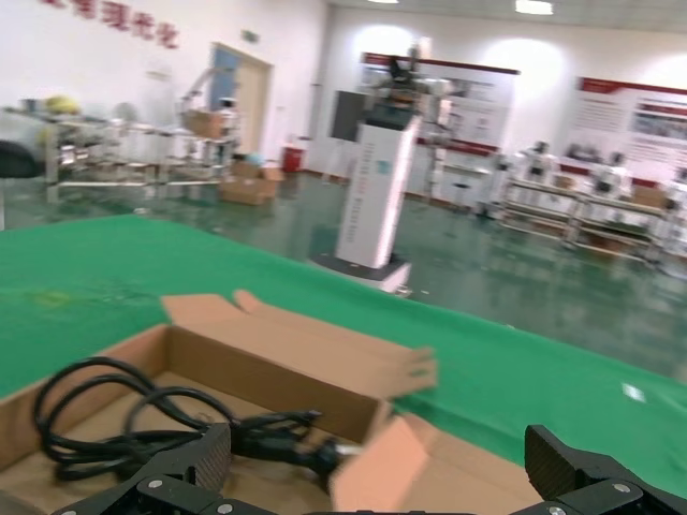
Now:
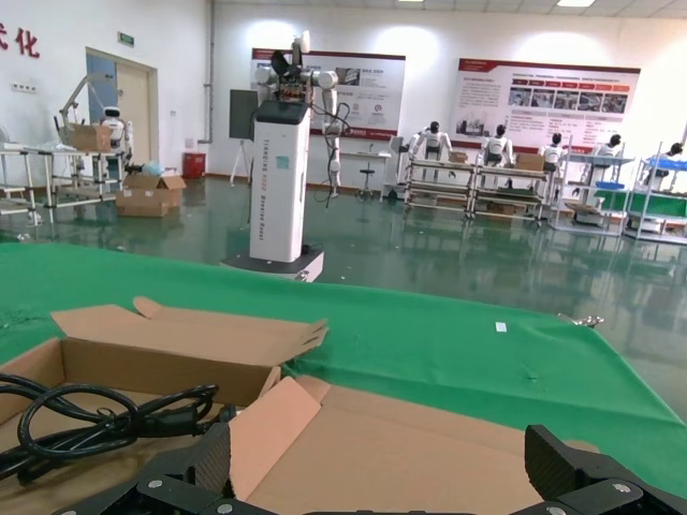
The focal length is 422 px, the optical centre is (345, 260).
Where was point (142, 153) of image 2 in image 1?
[247, 144]
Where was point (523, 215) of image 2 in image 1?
[630, 253]
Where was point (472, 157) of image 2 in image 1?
[580, 183]
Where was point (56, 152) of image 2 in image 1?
[175, 135]
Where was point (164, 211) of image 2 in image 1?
[259, 200]
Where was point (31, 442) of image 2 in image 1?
[134, 441]
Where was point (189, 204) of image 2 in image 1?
[282, 196]
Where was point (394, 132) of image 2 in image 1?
[495, 148]
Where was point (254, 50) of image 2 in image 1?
[366, 55]
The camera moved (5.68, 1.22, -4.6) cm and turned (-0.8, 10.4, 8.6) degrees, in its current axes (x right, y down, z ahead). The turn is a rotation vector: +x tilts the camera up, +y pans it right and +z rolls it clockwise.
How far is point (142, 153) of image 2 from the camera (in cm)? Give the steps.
Match in image 1: (247, 144)
Lens distortion: small
Corrected for the turn = (247, 144) rotated by (0.8, -10.4, -8.6) degrees = (143, 153)
Parallax in x = 143 − 142 = 1 px, too small to triangulate
Estimated depth ≈ 606.0 cm
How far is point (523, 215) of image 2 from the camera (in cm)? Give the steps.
Match in image 1: (630, 253)
Lens distortion: small
Corrected for the turn = (630, 253) rotated by (0.8, -10.4, -8.6) degrees = (526, 215)
Parallax in x = 526 − 523 = 3 px, too small to triangulate
Estimated depth ≈ 598.5 cm
